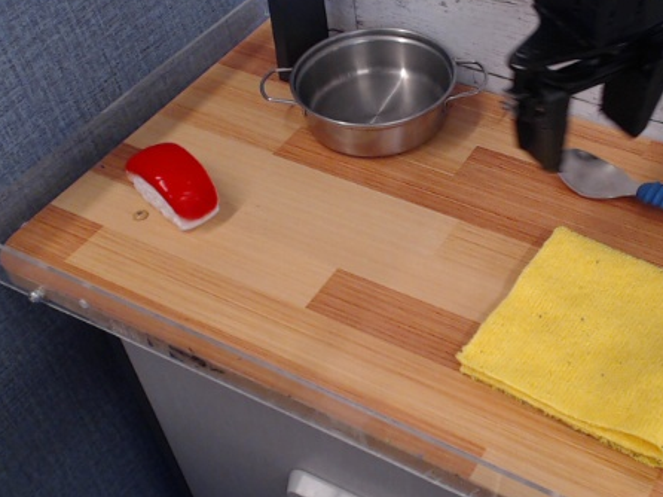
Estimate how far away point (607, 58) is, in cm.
41.7
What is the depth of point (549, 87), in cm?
39.4
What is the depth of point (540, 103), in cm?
39.7
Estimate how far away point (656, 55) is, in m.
0.42
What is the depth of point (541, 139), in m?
0.41
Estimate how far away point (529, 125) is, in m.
0.43
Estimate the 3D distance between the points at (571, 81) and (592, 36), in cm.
2.4
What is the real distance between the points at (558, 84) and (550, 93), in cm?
0.7
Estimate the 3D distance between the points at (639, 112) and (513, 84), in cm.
8.3
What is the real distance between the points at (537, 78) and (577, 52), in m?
0.02
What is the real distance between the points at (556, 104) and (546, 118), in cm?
0.8
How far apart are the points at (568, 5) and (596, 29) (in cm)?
1.9
